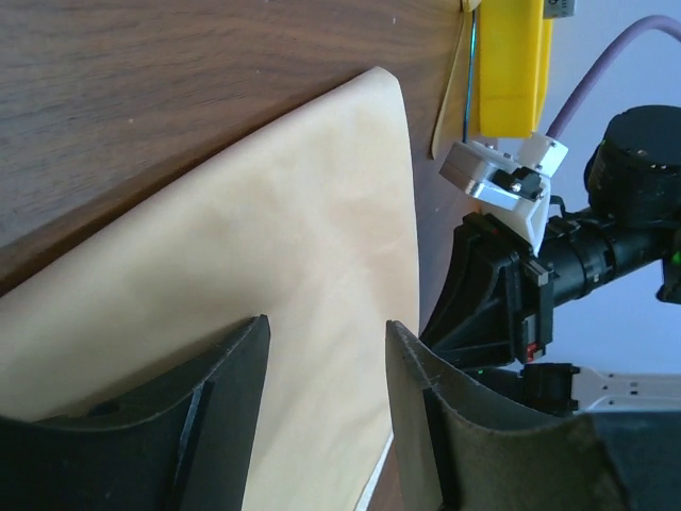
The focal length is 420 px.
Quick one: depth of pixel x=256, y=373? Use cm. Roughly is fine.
13
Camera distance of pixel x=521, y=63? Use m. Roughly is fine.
0.44
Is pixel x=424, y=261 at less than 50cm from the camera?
yes
